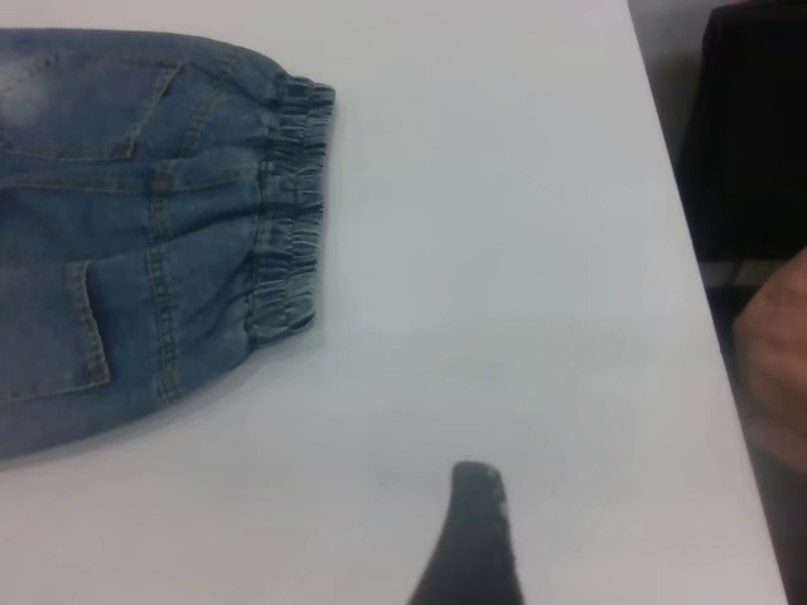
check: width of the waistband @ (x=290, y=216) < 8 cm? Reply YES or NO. YES
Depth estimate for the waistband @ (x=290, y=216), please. 50.9 cm
